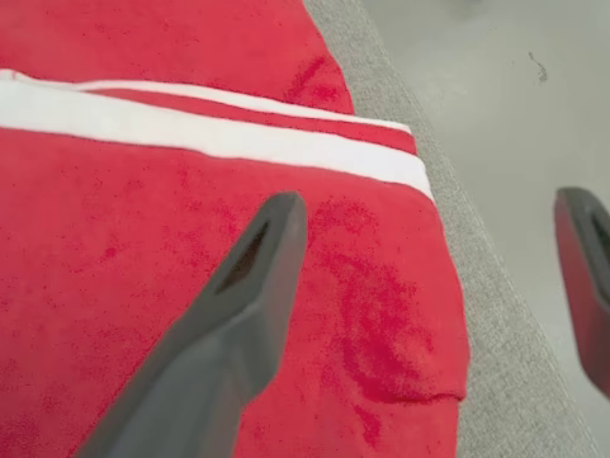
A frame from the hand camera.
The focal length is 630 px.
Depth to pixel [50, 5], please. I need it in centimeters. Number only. 21.2
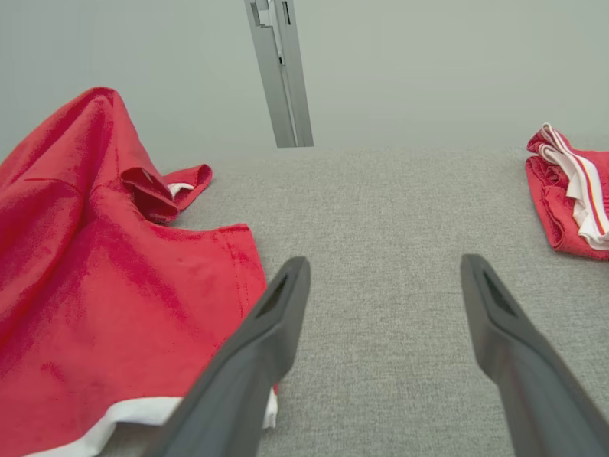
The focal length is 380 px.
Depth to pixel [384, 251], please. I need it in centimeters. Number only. 26.1
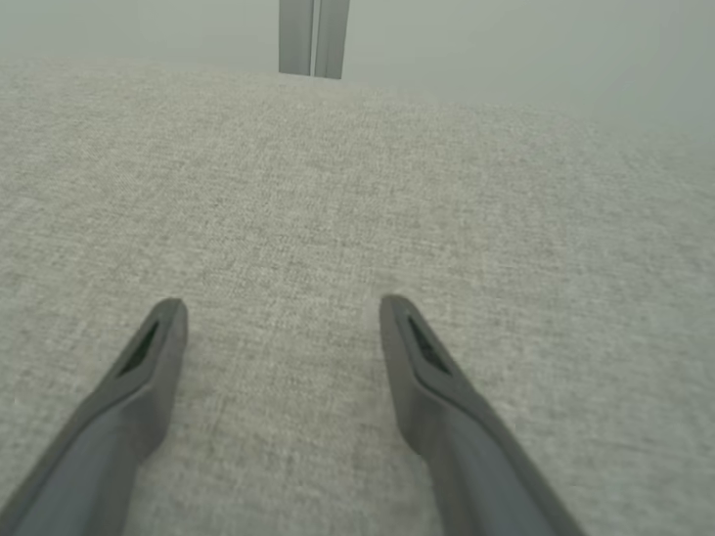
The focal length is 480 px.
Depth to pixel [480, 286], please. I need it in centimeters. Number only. 13.2
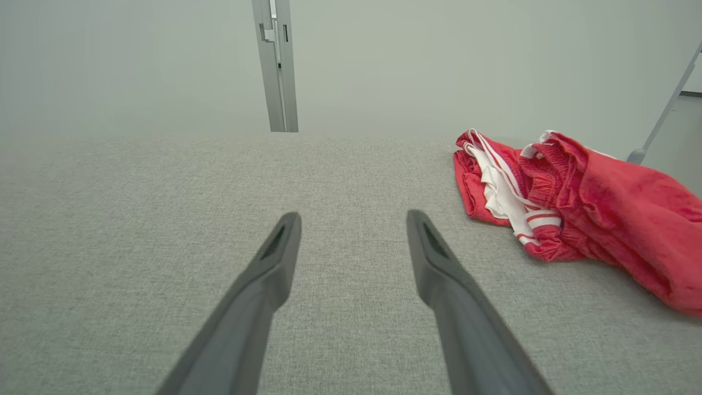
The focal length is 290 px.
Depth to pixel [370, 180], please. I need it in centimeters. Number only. 33.7
